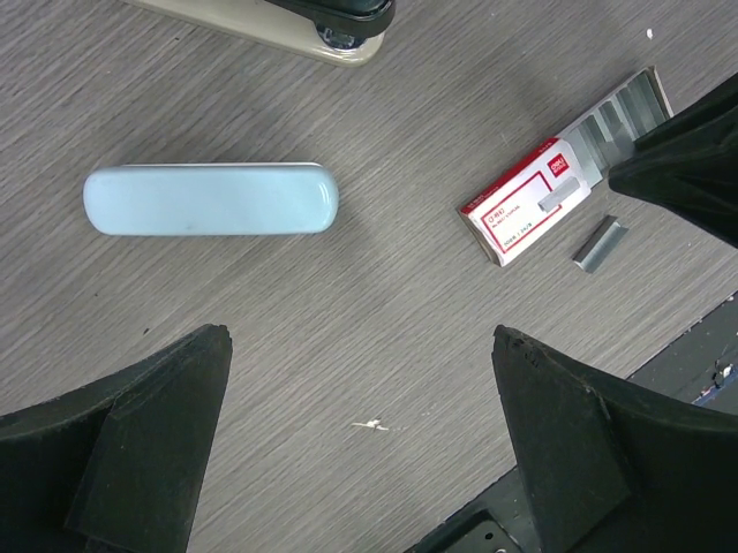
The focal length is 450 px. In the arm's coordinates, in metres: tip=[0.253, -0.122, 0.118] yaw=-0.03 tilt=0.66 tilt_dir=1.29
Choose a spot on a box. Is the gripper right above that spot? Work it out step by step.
Box: pixel (505, 218)
Where the gripper would land: (325, 267)
Gap right in the picture ≈ 0.100 m
Gap up in the picture ≈ 0.026 m
Picture right, in the arm's axes = (cos(yaw), sin(yaw)) = (cos(-0.03), sin(-0.03)) = (1.000, -0.030)
Picture up, in the arm's axes = (-sin(yaw), cos(yaw)) = (0.030, 1.000)
Move = gap right × picture right + gap up × picture up = 0.100 × (1.000, -0.030) + 0.026 × (0.030, 1.000) = (0.101, 0.023) m
New position = tip + move = (0.253, -0.122) + (0.101, 0.023) = (0.354, -0.099) m
Distance to move = √(0.101² + 0.023²) = 0.104 m
Lined up (within 0.02 m)? 0.104 ≥ 0.02, so no
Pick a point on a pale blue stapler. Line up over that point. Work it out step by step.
Pale blue stapler: pixel (219, 198)
Where the gripper would land: (325, 267)
Gap right in the picture ≈ -0.047 m
Gap up in the picture ≈ 0.042 m
Picture right, in the arm's axes = (cos(yaw), sin(yaw)) = (cos(-0.03), sin(-0.03)) = (1.000, -0.030)
Picture up, in the arm's axes = (-sin(yaw), cos(yaw)) = (0.030, 1.000)
Move = gap right × picture right + gap up × picture up = -0.047 × (1.000, -0.030) + 0.042 × (0.030, 1.000) = (-0.046, 0.043) m
New position = tip + move = (0.253, -0.122) + (-0.046, 0.043) = (0.207, -0.079) m
Distance to move = √((-0.046)² + 0.043²) = 0.063 m
Already lined up (within 0.02 m)? 0.063 ≥ 0.02, so no
